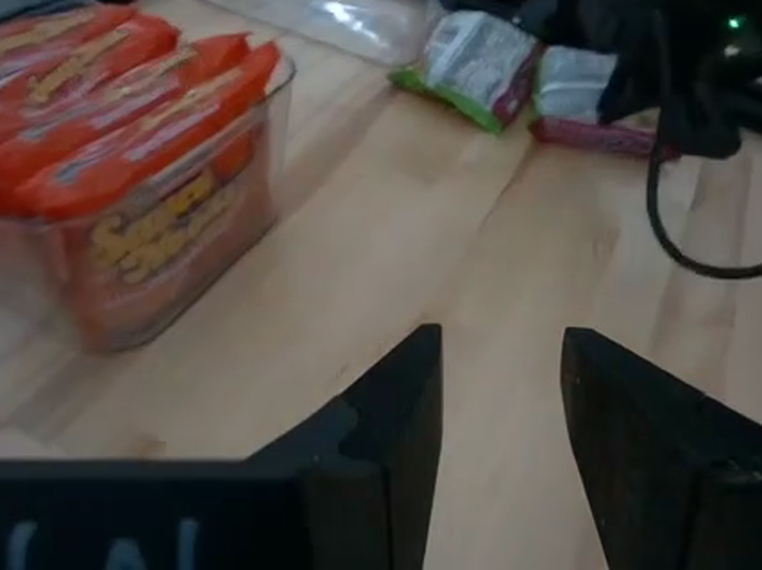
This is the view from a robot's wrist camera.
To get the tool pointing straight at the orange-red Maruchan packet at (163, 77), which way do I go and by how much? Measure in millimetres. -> 153 millimeters to the left, then 40 millimeters up
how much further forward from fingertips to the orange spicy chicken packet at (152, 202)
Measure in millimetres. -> About 147 millimeters
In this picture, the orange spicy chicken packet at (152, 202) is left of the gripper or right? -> Left
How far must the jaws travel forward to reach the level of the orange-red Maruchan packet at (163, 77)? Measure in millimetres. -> About 195 millimeters
